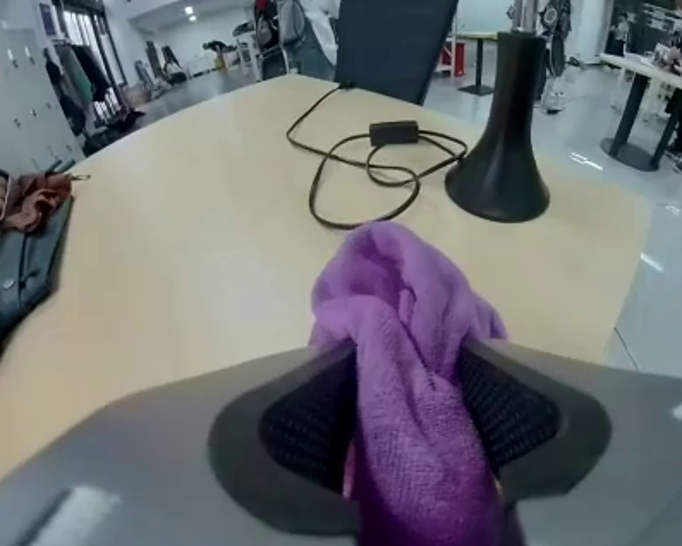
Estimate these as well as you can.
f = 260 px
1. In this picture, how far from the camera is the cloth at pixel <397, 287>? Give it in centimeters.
10.5 centimeters
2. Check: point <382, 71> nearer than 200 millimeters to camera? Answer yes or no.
no
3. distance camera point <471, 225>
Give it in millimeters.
178 millimeters
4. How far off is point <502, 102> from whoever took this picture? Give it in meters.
0.129 meters
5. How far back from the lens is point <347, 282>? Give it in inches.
4.3 inches
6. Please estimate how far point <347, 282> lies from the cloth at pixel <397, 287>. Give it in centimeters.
2.0 centimeters
